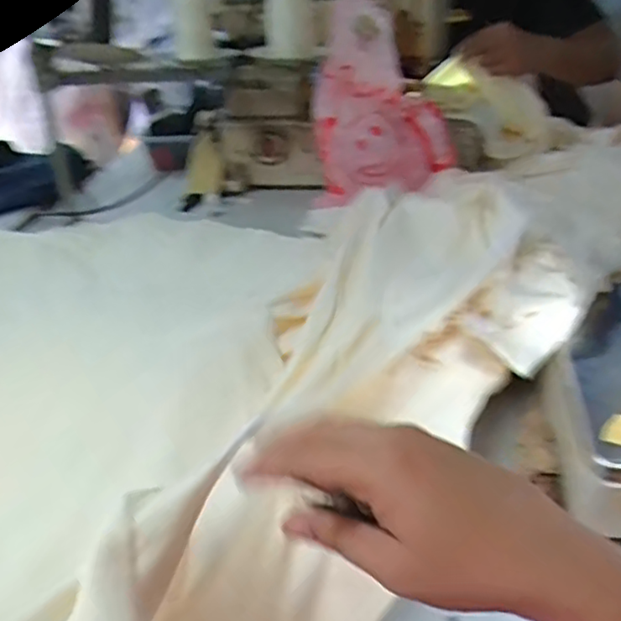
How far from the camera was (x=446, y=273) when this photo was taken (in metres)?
0.61

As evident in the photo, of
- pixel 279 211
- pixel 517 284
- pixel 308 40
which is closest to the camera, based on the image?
pixel 517 284

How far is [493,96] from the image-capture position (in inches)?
46.13

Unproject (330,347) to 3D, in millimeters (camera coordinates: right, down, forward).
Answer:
(15, 29, 497)

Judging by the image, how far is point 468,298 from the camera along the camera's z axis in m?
0.58

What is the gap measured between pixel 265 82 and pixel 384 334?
717 millimetres

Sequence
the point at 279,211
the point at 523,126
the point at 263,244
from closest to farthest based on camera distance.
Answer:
1. the point at 263,244
2. the point at 279,211
3. the point at 523,126

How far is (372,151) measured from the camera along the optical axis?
94.1 cm

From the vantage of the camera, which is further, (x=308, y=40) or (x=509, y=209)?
(x=308, y=40)

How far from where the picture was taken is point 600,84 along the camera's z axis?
162.5 centimetres

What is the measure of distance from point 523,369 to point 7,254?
0.58 metres

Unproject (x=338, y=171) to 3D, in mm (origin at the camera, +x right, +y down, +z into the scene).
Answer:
(40, -199, 927)

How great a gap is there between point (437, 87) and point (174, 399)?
81.4cm

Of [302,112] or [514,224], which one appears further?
[302,112]

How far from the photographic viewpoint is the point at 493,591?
26.7 cm

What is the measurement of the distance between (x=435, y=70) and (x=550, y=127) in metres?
0.23

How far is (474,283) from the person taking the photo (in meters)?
0.59

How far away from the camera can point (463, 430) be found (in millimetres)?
514

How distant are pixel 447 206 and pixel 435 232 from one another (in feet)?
0.12

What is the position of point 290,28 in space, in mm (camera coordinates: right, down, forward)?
(-28, -394, 908)

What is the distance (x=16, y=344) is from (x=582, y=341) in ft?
1.63

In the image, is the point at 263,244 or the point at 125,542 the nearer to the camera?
the point at 125,542

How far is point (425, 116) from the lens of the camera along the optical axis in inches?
37.00
